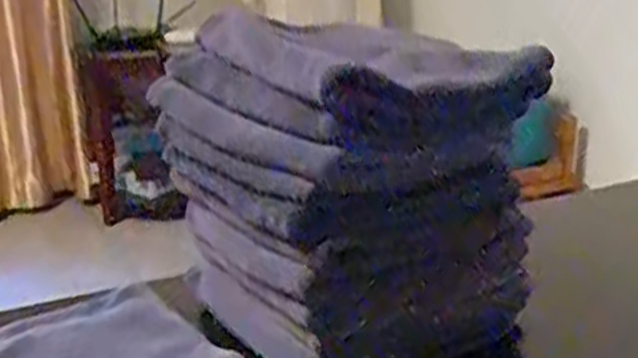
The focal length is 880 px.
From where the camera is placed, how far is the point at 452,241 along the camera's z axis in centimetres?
56.1

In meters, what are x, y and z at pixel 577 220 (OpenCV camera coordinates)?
(0.304, 0.048, 1.023)

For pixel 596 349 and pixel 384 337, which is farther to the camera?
pixel 596 349

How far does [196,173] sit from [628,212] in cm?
64.3

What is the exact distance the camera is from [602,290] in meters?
1.05

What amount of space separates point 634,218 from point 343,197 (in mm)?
660

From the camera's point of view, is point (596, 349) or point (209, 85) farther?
point (596, 349)

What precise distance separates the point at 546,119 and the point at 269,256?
74.65 inches

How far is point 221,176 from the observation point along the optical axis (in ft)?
1.86

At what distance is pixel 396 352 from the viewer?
55.8 cm

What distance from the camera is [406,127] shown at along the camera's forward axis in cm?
51.3

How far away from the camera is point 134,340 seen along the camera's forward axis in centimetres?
56.9

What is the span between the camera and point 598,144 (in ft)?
8.27

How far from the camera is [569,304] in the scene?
41.61 inches

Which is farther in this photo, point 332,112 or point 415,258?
point 415,258

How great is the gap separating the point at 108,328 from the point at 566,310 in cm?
64.9

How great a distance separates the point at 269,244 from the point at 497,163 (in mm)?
159

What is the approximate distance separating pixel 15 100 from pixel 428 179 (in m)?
2.31

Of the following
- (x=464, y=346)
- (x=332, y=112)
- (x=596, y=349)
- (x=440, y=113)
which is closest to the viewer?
(x=332, y=112)

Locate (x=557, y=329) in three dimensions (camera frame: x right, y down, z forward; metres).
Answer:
(0.295, 0.186, 1.075)

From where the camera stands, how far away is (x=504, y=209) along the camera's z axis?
1.897 ft

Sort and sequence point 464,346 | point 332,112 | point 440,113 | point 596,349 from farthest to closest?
point 596,349 > point 464,346 > point 440,113 > point 332,112

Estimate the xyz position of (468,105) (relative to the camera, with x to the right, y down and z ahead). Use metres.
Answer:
(0.092, -0.045, 0.541)
